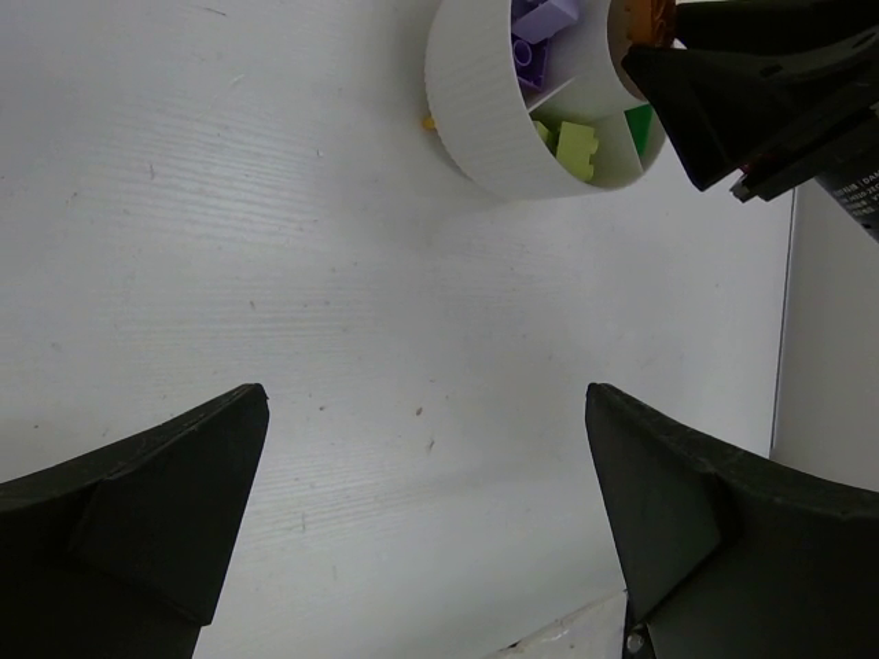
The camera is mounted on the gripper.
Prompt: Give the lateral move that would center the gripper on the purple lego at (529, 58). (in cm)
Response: 5.2 cm right

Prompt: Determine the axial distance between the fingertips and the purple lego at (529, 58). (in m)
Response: 0.210 m

